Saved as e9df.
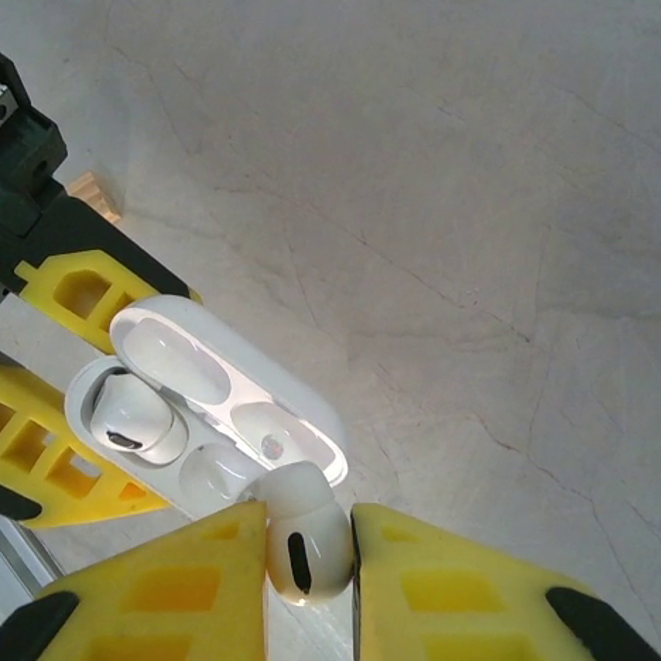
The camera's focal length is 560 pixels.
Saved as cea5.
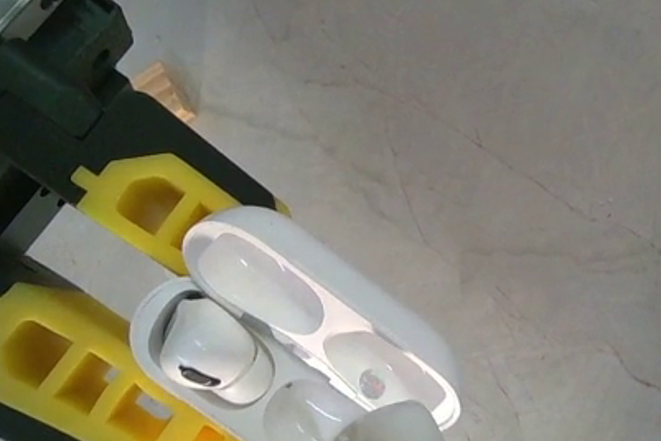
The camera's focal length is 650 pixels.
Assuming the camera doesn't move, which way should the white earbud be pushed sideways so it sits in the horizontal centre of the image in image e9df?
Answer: right
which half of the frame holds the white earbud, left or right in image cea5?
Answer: left
